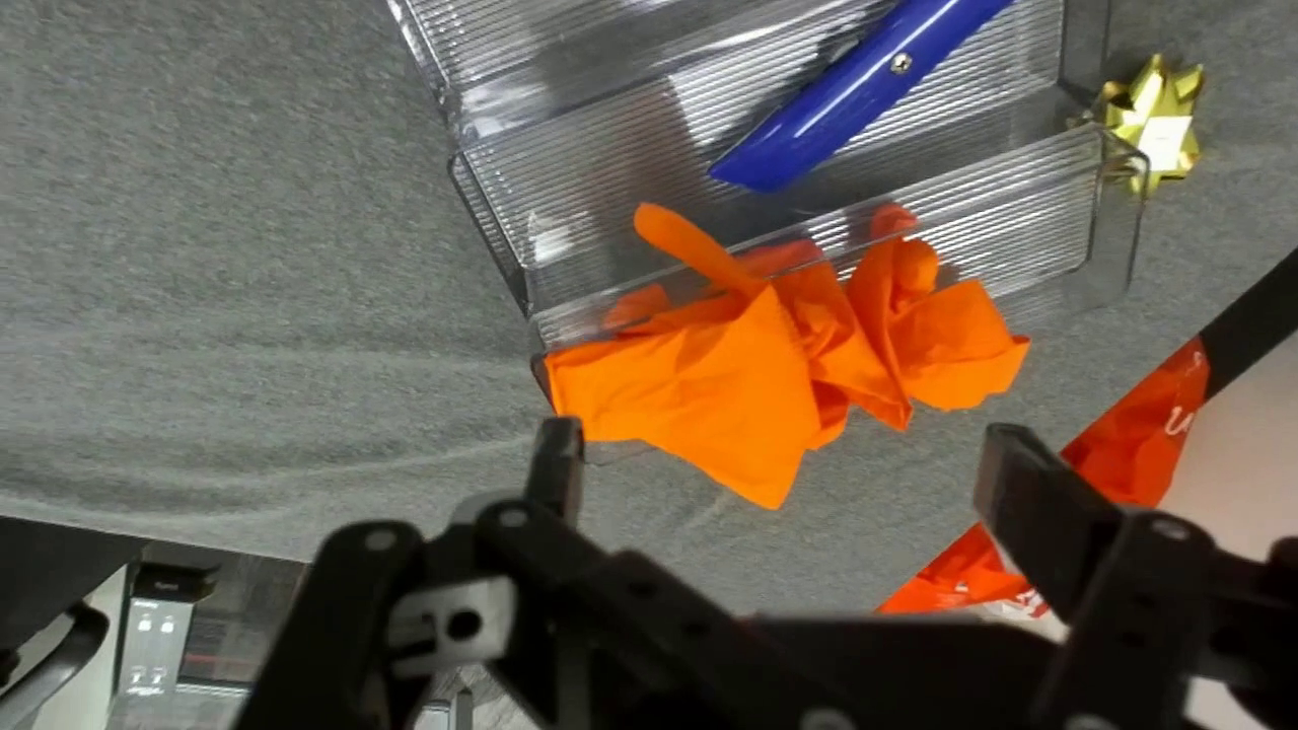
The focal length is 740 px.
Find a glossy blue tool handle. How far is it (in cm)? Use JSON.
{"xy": [862, 95], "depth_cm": 29.6}
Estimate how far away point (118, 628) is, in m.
1.641
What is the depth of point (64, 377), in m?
0.394
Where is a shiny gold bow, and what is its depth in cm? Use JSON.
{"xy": [1153, 121], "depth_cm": 33.7}
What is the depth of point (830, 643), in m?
0.091
